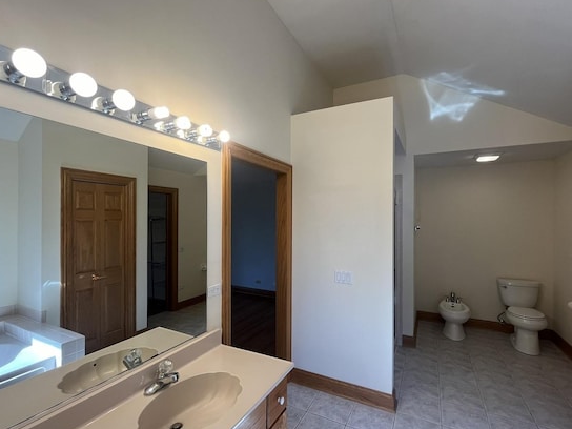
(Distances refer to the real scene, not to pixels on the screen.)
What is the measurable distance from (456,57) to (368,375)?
2.88 m

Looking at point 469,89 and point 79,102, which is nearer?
point 79,102

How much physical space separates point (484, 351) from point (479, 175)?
7.41 ft

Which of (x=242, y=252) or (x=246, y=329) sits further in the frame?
(x=242, y=252)

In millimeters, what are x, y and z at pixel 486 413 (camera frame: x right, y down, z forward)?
(1588, 1582, 2043)

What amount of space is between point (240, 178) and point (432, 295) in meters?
3.70

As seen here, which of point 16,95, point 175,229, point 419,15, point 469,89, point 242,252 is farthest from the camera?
point 242,252

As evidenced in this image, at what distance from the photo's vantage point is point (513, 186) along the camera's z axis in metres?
3.47

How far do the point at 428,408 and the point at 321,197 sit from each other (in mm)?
1956

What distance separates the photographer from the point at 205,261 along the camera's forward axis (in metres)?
1.67

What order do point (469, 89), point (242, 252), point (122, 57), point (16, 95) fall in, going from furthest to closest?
point (242, 252) > point (469, 89) > point (122, 57) > point (16, 95)

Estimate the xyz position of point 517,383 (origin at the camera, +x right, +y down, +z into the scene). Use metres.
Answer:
(2.19, 1.59, 2.43)

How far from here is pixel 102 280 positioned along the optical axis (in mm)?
1179

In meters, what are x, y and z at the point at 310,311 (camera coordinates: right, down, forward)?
(0.23, 0.91, 2.48)

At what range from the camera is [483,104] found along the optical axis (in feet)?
9.67

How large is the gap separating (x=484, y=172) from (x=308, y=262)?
2925 millimetres

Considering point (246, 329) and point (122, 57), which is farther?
point (246, 329)

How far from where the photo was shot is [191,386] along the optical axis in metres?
1.25

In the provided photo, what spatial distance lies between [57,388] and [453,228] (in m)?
4.32

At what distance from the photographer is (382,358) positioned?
7.03 ft

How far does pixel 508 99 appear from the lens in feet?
8.73

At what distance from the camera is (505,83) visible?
2.43m

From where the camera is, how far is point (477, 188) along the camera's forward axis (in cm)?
365
